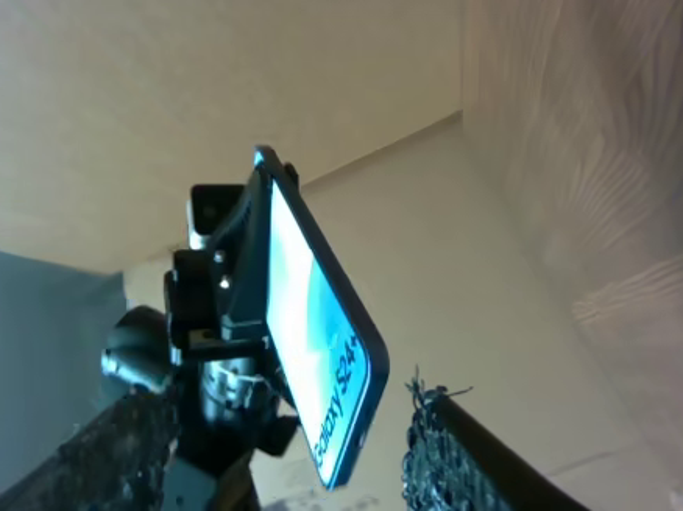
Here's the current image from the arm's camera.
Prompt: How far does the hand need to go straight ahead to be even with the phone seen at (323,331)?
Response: approximately 0.089 metres

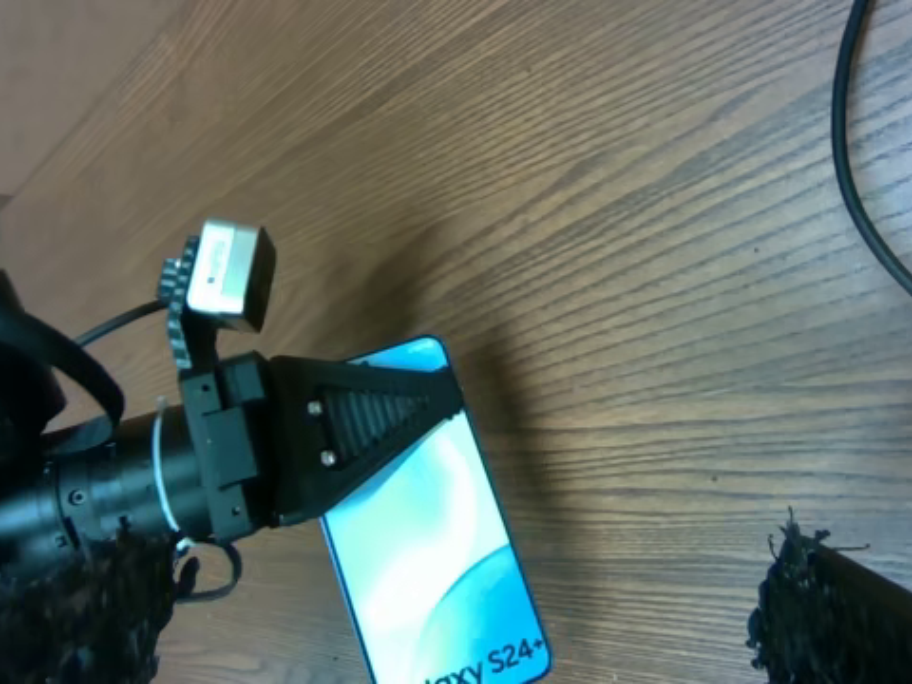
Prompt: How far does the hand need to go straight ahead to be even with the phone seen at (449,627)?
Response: approximately 0.118 metres

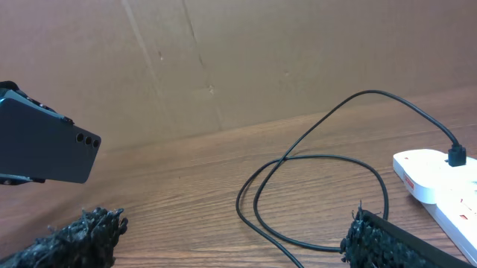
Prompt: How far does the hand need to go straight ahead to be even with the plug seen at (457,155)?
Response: approximately 0.153 metres

